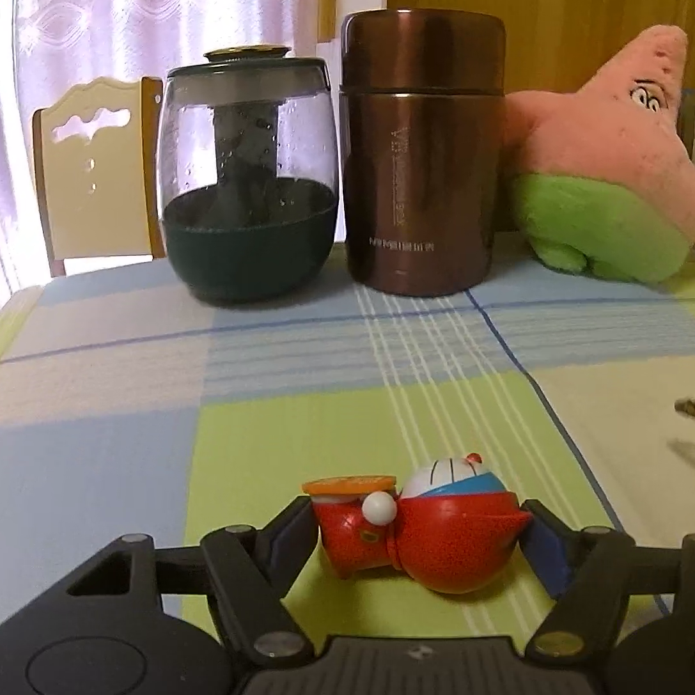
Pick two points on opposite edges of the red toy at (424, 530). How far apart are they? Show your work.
Actual span ≈ 6.2 cm
Opposite edges: (324, 548), (528, 512)
Span in pixels = √((528 - 324)² + (548 - 512)²) = 207 px
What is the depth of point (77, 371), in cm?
23.6
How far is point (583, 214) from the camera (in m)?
0.311
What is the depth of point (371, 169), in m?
0.276
